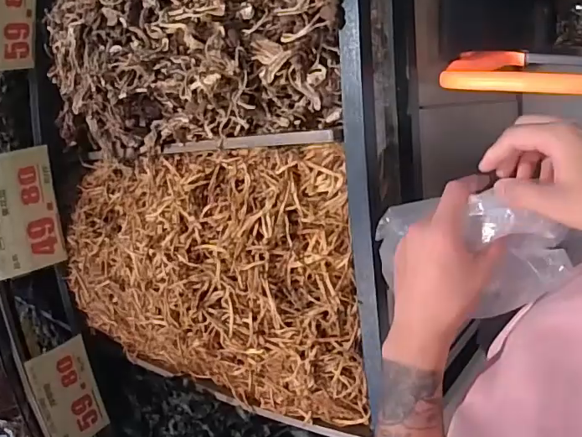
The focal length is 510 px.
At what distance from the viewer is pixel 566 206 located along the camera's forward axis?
302 mm

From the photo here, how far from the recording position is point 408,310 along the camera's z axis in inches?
15.47

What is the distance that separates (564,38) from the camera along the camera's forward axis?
3.452ft

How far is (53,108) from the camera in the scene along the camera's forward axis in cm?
98.8

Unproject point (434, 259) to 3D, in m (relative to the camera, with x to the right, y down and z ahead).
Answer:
(0.109, 0.031, 0.377)

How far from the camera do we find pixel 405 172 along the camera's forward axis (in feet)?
2.347

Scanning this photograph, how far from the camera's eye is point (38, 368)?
0.901 meters

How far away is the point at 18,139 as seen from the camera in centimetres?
116.3

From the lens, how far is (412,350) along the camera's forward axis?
382 millimetres

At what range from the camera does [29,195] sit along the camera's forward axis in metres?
0.864
